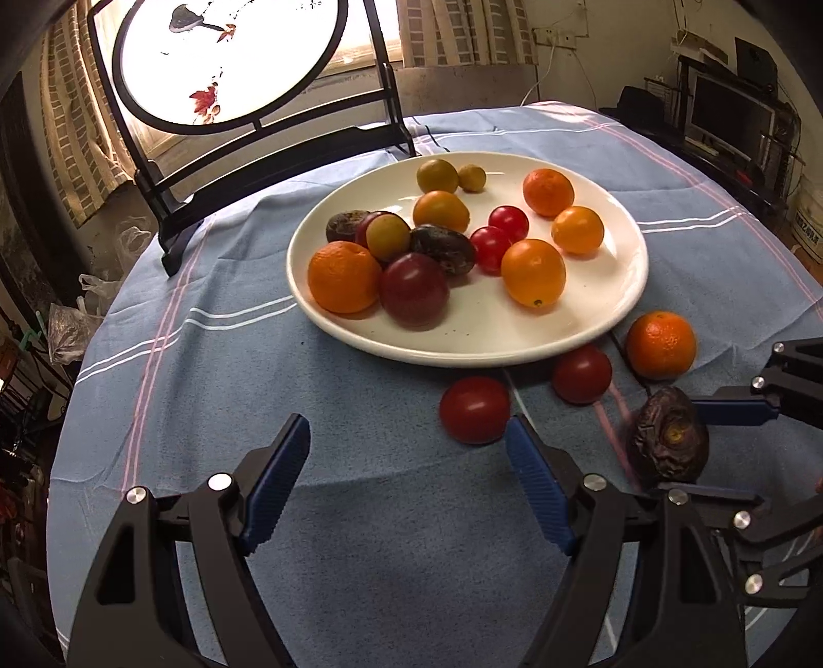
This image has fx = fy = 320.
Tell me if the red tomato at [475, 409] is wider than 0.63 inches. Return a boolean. True
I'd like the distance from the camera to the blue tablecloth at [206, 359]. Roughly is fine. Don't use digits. Eight inches.
